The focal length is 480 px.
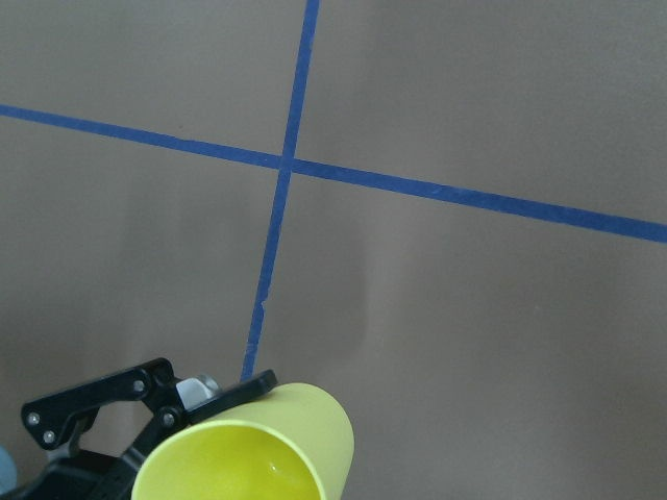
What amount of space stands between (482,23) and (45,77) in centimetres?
37.8

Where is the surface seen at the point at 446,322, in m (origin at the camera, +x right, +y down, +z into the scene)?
(0.072, 0.047, 0.305)

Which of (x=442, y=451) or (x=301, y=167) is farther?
(x=301, y=167)

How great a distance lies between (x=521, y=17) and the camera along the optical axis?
0.282 meters

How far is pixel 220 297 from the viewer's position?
0.370 meters

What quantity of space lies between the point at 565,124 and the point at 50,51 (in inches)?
16.87

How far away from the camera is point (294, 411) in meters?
0.193

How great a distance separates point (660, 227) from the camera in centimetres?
25.9

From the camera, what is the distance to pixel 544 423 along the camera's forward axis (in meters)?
0.286

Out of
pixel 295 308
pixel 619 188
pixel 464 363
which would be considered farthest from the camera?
pixel 295 308

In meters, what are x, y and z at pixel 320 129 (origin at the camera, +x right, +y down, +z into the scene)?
(-0.009, -0.082, 0.333)

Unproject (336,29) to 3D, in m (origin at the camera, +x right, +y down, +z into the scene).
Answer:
(0.002, -0.148, 0.325)

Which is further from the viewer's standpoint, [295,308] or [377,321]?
[295,308]

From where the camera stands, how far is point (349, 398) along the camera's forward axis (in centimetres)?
33.3

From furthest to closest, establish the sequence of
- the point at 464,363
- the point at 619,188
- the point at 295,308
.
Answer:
the point at 295,308, the point at 464,363, the point at 619,188

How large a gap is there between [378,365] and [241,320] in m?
0.110

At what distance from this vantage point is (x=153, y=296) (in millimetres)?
395

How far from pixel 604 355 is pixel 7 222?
0.510 m

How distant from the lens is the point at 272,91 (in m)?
0.345

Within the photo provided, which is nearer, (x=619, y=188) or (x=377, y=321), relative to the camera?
(x=619, y=188)

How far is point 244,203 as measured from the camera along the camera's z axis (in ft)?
1.175

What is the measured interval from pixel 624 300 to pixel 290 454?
199 millimetres

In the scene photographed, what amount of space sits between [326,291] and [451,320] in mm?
87
